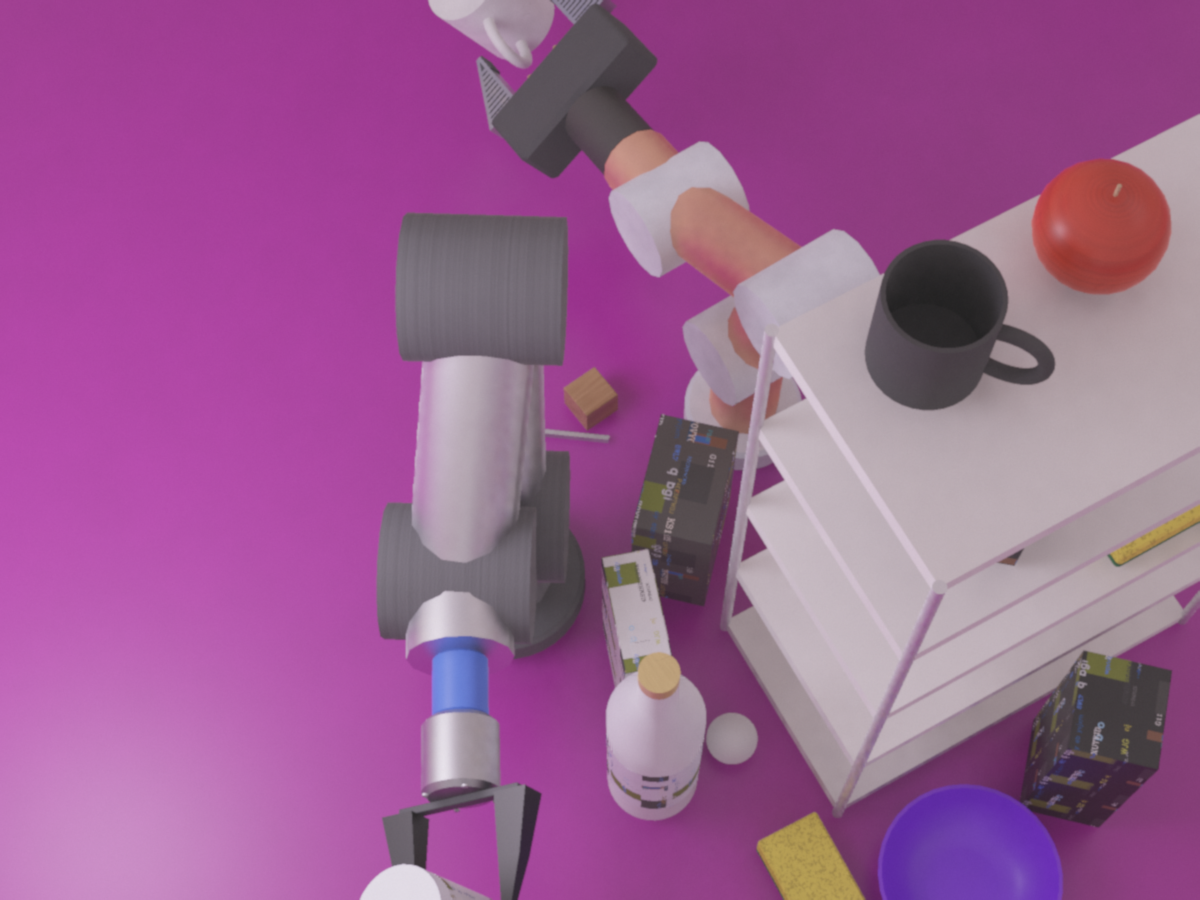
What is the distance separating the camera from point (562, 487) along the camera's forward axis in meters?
1.529

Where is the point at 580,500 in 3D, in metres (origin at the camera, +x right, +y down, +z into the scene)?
(-0.017, 0.045, 1.764)

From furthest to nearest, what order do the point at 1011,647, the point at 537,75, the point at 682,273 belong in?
the point at 682,273, the point at 537,75, the point at 1011,647

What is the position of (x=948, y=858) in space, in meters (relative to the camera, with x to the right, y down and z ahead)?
(0.289, 0.338, 1.631)

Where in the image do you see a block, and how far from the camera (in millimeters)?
(590,398), 1765 millimeters

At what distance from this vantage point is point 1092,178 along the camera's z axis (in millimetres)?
1144

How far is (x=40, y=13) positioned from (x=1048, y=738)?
120.6 centimetres

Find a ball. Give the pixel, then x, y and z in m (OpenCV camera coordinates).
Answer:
(731, 738), at (0.109, 0.239, 1.633)

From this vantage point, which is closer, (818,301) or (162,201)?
(818,301)

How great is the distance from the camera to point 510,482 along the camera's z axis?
56.98 inches

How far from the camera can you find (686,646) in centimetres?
170.9

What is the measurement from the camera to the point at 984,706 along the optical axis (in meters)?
1.670

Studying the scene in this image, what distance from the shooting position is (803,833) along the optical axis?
1617 millimetres

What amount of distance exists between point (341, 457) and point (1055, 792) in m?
0.687

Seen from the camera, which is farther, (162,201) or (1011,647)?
(162,201)

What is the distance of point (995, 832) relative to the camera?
1.631 metres

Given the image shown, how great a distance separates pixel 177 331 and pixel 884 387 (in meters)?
0.877

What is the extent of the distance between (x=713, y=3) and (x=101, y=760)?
3.085 feet

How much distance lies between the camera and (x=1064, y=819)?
5.399 feet
